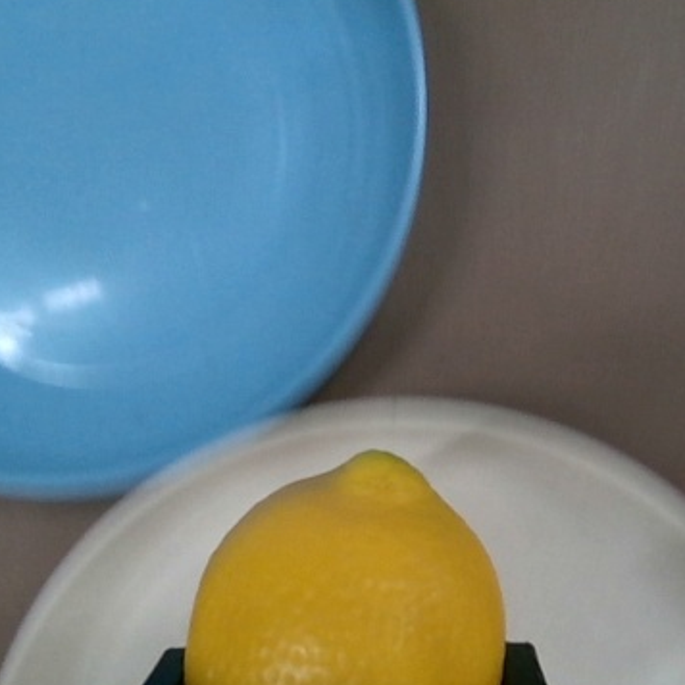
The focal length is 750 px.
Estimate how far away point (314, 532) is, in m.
0.129
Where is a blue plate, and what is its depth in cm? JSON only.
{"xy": [99, 179], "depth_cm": 21.2}
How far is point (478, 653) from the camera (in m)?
0.127
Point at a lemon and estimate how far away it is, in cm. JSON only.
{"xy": [343, 662], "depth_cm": 11.7}
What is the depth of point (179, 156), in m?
0.211
